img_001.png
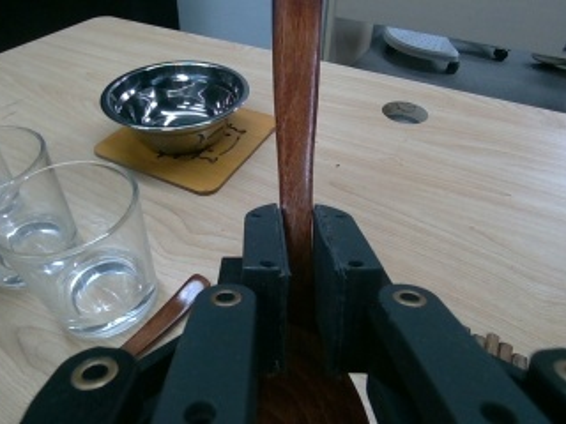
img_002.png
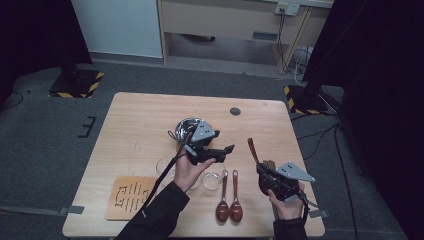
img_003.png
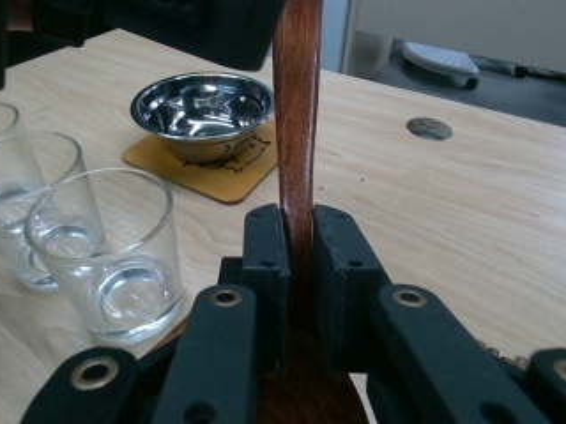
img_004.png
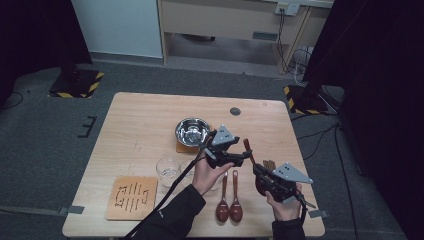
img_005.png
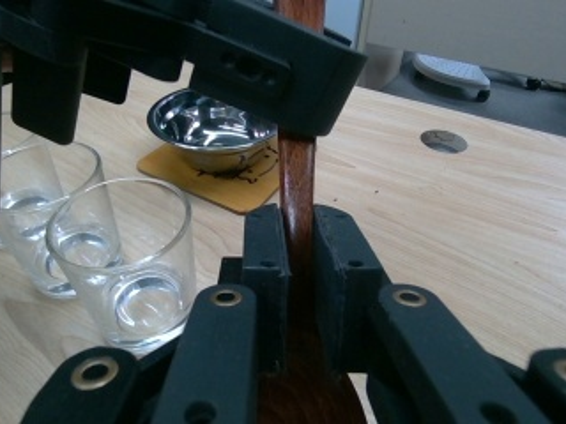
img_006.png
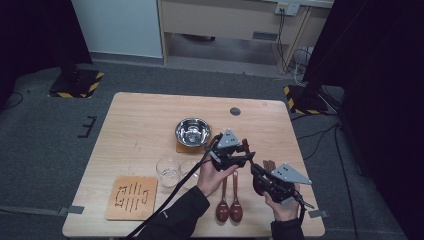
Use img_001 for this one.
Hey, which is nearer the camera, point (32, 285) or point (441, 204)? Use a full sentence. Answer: Of the two, point (32, 285) and point (441, 204), the one nearest the camera is point (32, 285).
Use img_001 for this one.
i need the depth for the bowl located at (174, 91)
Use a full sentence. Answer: The camera is separated from the bowl located at (174, 91) by 0.386 metres.
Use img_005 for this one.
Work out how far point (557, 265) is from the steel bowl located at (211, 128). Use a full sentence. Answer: Point (557, 265) and the steel bowl located at (211, 128) sit about 0.319 metres from each other.
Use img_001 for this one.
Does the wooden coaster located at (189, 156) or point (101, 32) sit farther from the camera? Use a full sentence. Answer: Between the wooden coaster located at (189, 156) and point (101, 32), the one lying at greater depth is point (101, 32).
